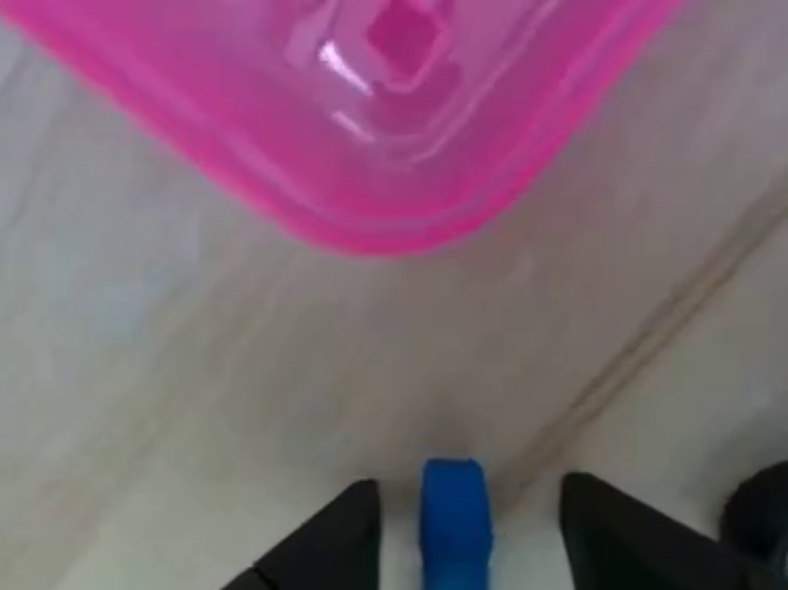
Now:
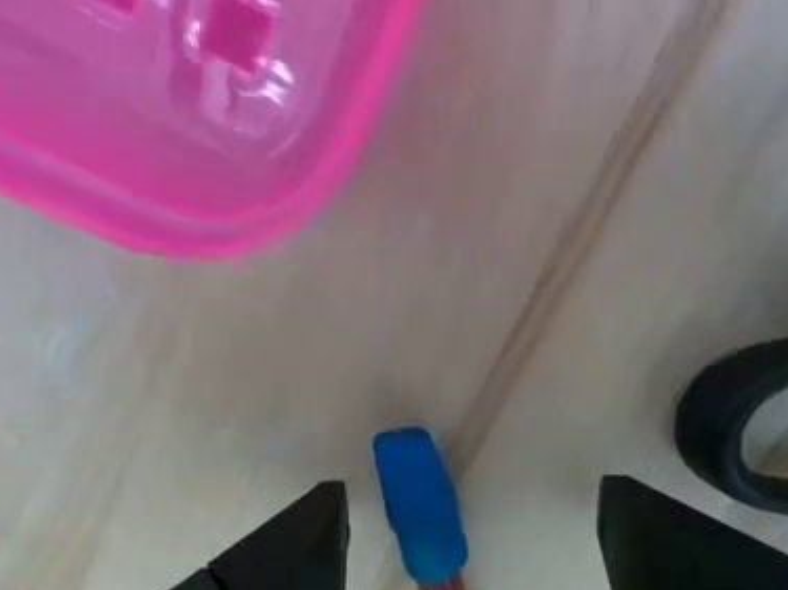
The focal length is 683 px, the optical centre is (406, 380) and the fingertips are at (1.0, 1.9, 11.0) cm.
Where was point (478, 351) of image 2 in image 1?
[543, 397]
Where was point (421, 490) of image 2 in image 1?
[460, 522]
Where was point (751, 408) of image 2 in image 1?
out of view
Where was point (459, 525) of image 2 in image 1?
[487, 568]
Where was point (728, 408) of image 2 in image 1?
[781, 516]
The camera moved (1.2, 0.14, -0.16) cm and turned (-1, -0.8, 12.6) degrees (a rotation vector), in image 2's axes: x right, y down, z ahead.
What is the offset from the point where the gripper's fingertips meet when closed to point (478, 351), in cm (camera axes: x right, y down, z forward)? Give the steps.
Match in image 1: (543, 397)
Lens distortion: small
Corrected for the turn = (543, 397) rotated by (1, 0.8, -12.6) degrees = (552, 354)
Disparity in x = 552 − 478 = 74 px
Pixels from centre = 552 − 406 = 146 px
Depth = (focal length × move right − pixels from centre × move ahead) / disparity = (683 × 1.2 − 146 × (-0.16)) / 74 = (819.6 − (-23.36)) / 74 = 842.96 / 74 = 11.4 cm
Right of the camera = (x − centre x) × depth / focal length = (478 − 406) × 11.4 / 683 = 1.2 cm
Down from the camera = (y − centre y) × depth / focal length = (351 − 380) × 11.4 / 683 = -0.5 cm
Offset = (right, down, depth) − fingertips = (1.2, -0.5, 11.4) − (1.0, 1.9, 11.0) = (0.2, -2.4, 0.4) cm
Would the fingertips close on that exact spot? no
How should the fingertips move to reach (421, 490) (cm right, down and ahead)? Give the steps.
Match in image 1: (460, 522)
Lens distortion: small
Corrected for the turn = (460, 522) rotated by (1, 0.8, -12.6) degrees = (498, 494)
Disparity in x = 498 − 421 = 77 px
Pixels from centre = 498 − 406 = 92 px
Depth = (focal length × move right − pixels from centre × move ahead) / disparity = (683 × 1.2 − 92 × (-0.16)) / 77 = (819.6 − (-14.72)) / 77 = 834.32 / 77 = 10.8 cm
Right of the camera = (x − centre x) × depth / focal length = (421 − 406) × 10.8 / 683 = 0.2 cm
Down from the camera = (y − centre y) × depth / focal length = (490 − 380) × 10.8 / 683 = 1.7 cm
Offset = (right, down, depth) − fingertips = (0.2, 1.7, 10.8) − (1.0, 1.9, 11.0) = (-0.8, -0.2, -0.2) cm
Would the fingertips close on that exact spot? yes
